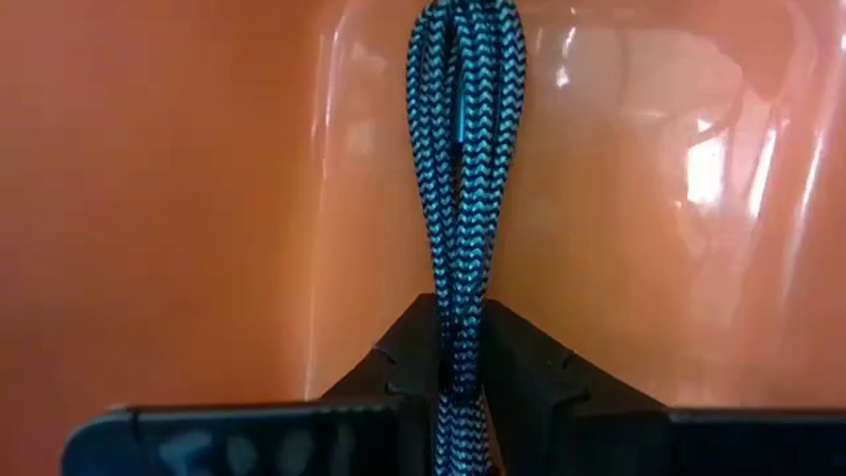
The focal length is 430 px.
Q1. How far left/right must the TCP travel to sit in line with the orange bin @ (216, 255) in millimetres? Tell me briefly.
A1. Maybe 60 mm left.

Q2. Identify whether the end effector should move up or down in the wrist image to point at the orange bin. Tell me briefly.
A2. Up, in the image.

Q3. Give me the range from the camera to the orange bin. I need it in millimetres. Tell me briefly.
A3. Around 101 mm.

